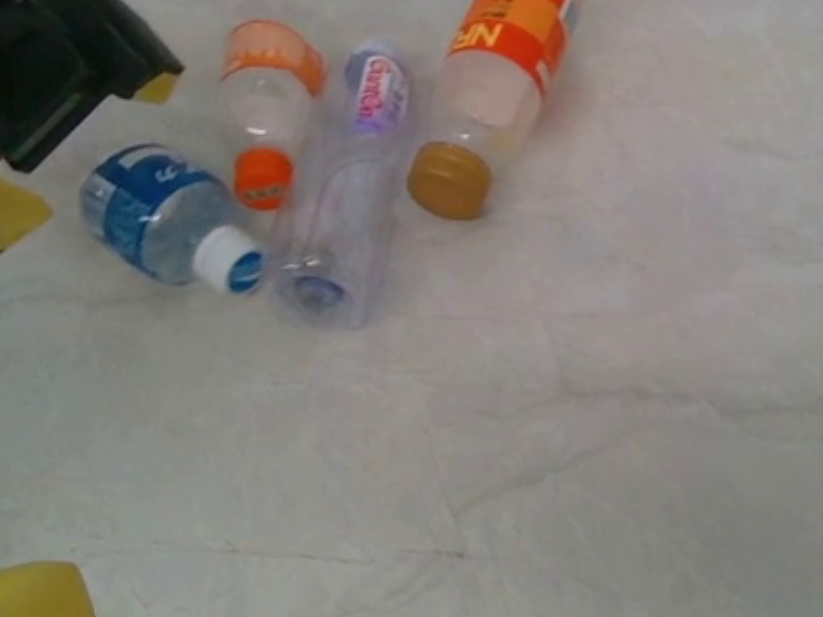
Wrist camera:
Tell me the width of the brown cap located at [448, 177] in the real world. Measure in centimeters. About 3.9 centimeters, judging by the image.
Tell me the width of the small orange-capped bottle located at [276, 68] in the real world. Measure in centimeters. About 4.5 centimeters, judging by the image.
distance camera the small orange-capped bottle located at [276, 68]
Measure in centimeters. The small orange-capped bottle located at [276, 68] sits about 45.5 centimeters away.
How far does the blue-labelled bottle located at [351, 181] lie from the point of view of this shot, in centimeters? Maybe 39.5 centimeters.
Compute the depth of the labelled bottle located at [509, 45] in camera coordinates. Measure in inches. Approximately 16.5 inches.
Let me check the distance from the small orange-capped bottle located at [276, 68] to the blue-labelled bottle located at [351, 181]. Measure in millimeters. Somewhere around 106 millimeters.
